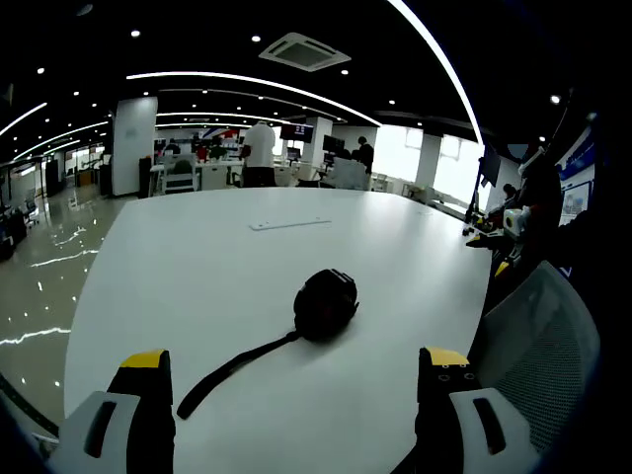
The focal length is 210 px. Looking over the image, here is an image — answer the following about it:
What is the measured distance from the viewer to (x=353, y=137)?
632.4cm

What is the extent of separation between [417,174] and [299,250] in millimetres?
5943

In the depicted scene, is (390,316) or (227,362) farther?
(390,316)

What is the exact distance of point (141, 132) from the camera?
3408 mm

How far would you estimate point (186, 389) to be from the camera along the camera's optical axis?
0.165m

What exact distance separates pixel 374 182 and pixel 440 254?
16.767 ft

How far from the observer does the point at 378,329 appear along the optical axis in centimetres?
29.8

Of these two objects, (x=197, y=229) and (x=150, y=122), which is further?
(x=150, y=122)

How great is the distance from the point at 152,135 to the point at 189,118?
1.941 m

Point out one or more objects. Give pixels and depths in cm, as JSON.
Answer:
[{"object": "tape measure", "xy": [326, 303], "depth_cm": 24.0}]

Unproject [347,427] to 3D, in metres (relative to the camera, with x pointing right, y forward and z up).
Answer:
(0.043, 0.157, -0.181)

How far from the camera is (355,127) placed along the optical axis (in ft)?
20.279

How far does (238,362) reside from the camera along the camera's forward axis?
21.1cm

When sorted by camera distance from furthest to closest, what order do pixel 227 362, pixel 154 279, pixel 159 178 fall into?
pixel 159 178
pixel 154 279
pixel 227 362

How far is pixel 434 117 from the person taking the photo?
370.1 cm

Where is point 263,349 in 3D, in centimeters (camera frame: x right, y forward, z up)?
(-5.2, 23.9, -12.2)

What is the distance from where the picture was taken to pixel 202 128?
213.25 inches

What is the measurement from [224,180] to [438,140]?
5473mm
